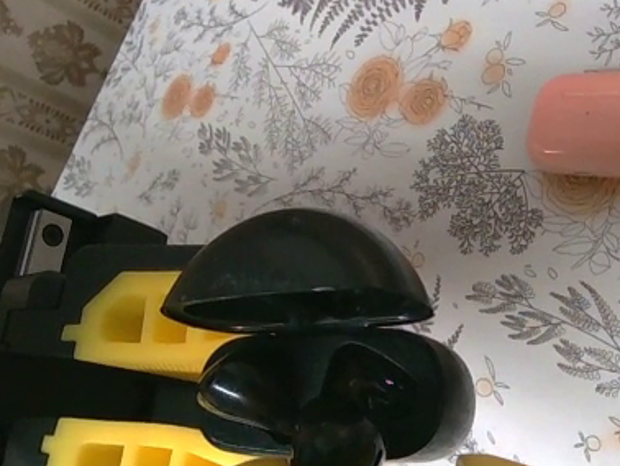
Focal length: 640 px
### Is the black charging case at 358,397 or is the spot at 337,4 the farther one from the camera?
The spot at 337,4

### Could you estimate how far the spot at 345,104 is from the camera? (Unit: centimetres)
39.1 centimetres

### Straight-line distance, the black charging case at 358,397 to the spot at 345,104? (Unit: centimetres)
31.3 centimetres

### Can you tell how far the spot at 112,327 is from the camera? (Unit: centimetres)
14.1 centimetres

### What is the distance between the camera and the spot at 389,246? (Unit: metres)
0.095 metres

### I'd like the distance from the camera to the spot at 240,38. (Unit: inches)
19.5 inches

